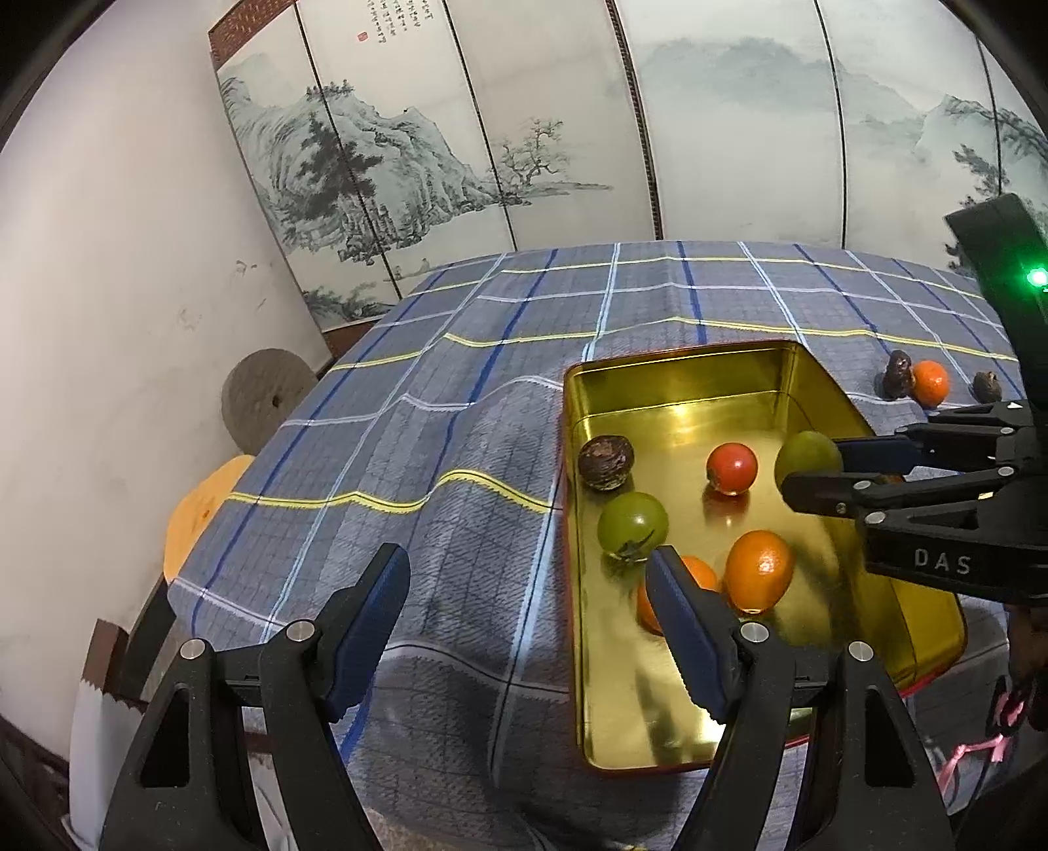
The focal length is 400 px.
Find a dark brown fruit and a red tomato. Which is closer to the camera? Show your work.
Dark brown fruit: at (606, 459), depth ≈ 23.3 cm
Red tomato: at (733, 462), depth ≈ 20.3 cm
Comparison: 20.3 < 23.3
Answer: red tomato
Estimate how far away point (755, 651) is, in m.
0.07
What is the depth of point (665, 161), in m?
0.71
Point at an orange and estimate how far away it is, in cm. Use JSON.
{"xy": [758, 571], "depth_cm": 15.1}
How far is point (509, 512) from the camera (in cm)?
23.2
